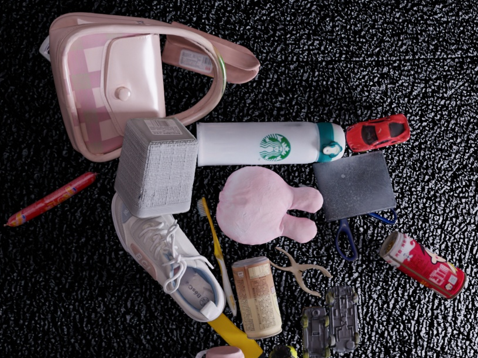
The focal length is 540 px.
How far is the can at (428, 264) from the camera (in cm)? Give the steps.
Edge pixels: (384, 240), (461, 290)
Real size across the view ≈ 14.7 cm
Apparent size = √((461 − 384)² + (290 − 240)²) = 92 px
Depth = focal length × real size / apparent size = 540 × 14.7 / 92 = 86.3 cm
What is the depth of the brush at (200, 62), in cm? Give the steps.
Edge pixels: (166, 40), (257, 73)
Real size across the view ≈ 14.7 cm
Apparent size = √((257 − 166)² + (73 − 40)²) = 97 px
Depth = focal length × real size / apparent size = 540 × 14.7 / 97 = 81.8 cm
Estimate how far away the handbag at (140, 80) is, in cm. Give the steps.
Edge pixels: (53, 82), (226, 82)
Real size across the view ≈ 24.2 cm
Apparent size = 226 − 53 = 173 px
Depth = focal length × real size / apparent size = 540 × 24.2 / 173 = 75.5 cm
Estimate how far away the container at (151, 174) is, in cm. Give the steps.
Edge pixels: (156, 118), (156, 216)
Real size across the view ≈ 13.8 cm
Apparent size = 216 − 118 = 98 px
Depth = focal length × real size / apparent size = 540 × 13.8 / 98 = 76.0 cm
